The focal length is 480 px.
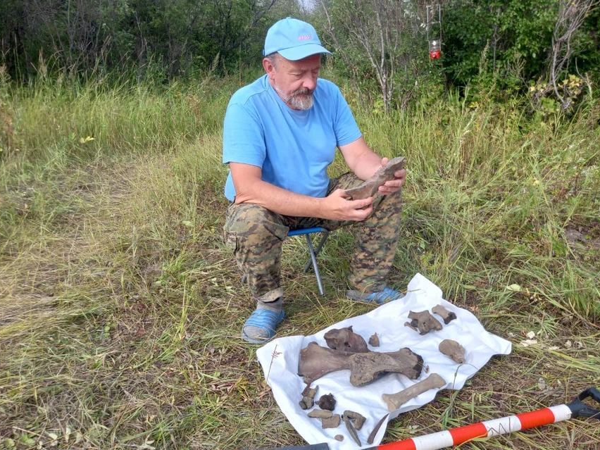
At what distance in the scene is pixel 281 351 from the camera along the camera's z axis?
2276 mm

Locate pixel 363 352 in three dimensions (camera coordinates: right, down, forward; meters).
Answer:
(0.31, 0.61, 2.33)

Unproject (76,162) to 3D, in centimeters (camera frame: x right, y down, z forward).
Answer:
(-229, -64, 498)

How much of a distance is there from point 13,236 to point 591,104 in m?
4.57

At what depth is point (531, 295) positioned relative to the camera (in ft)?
8.93

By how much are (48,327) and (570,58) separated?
4991mm

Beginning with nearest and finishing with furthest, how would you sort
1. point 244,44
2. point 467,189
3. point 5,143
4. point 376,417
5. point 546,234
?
point 376,417
point 546,234
point 467,189
point 5,143
point 244,44

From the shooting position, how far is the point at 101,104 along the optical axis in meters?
5.64

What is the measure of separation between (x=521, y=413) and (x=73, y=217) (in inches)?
133

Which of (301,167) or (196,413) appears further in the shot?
(301,167)

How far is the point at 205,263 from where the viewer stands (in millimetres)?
3241

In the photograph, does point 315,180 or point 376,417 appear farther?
point 315,180

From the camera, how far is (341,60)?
571cm

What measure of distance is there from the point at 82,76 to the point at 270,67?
19.1 feet

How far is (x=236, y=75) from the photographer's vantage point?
8864mm

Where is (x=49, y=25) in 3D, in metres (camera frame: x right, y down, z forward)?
(-3.73, -2.97, 7.26)

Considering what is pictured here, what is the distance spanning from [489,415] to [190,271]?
189 cm

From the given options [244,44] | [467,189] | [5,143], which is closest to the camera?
[467,189]

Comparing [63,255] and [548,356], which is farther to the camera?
[63,255]

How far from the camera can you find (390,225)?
266cm

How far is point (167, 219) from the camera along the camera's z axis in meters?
3.68

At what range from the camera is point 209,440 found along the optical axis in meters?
1.95

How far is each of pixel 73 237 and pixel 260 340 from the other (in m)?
1.87
